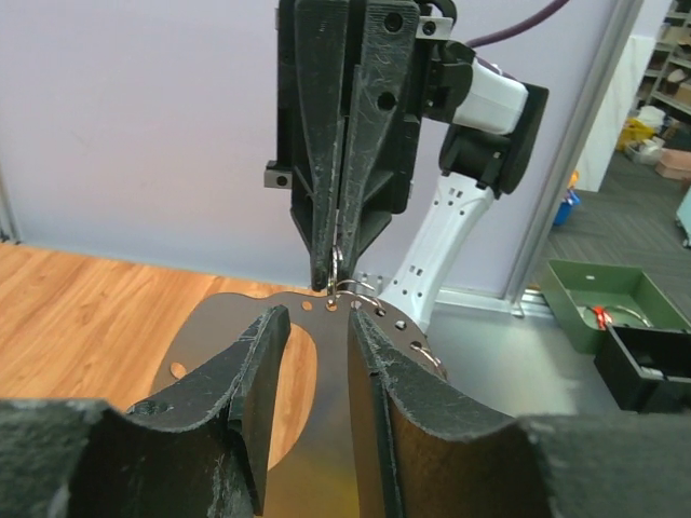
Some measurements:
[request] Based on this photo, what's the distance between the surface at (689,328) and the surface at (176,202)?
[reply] 36 inches.
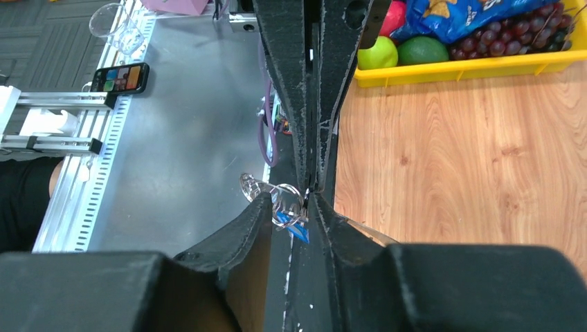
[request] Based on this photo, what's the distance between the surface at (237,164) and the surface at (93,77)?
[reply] 17 inches.
